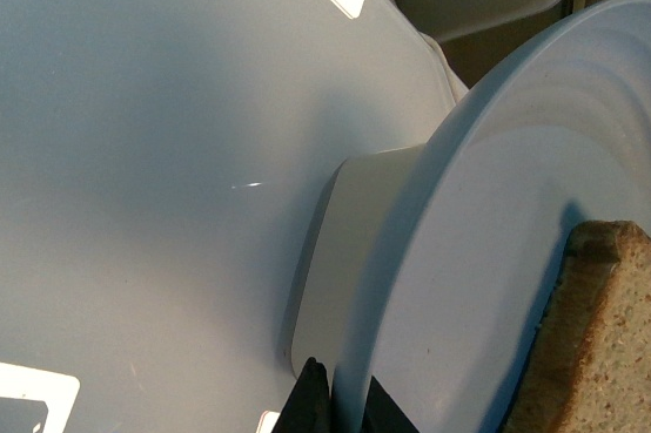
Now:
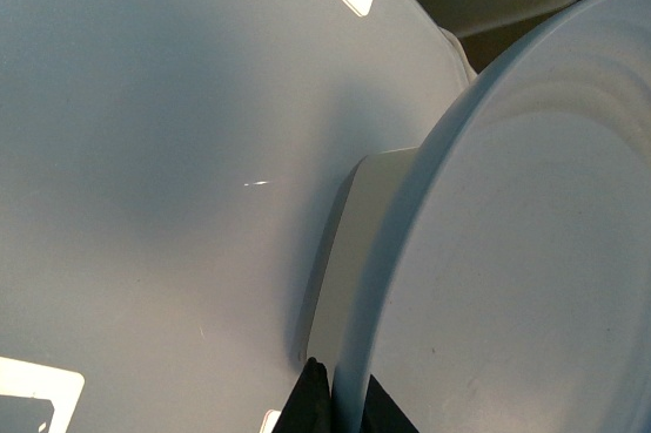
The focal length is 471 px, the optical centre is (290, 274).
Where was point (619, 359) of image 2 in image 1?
hidden
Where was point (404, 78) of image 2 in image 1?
[386, 81]
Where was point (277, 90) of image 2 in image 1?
[262, 95]
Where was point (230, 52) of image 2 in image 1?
[215, 58]
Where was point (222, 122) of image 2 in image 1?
[209, 127]
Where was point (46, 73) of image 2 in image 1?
[35, 81]
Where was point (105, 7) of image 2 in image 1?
[92, 17]
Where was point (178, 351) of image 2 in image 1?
[170, 351]
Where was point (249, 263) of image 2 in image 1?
[239, 264]
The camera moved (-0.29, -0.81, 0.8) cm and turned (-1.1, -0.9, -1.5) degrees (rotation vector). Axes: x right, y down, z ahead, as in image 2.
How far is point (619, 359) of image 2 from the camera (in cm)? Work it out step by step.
Match in image 1: hidden, so can't triangulate
Depth ≈ 18.4 cm
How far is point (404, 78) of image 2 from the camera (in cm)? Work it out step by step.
Match in image 1: (386, 81)
Lens distortion: small
Without the rotation = (386, 81) rotated by (1.1, 0.9, 1.5) degrees = (400, 72)
Disparity in y = 72 − 78 = -6 px, too small to triangulate
Depth ≈ 53.0 cm
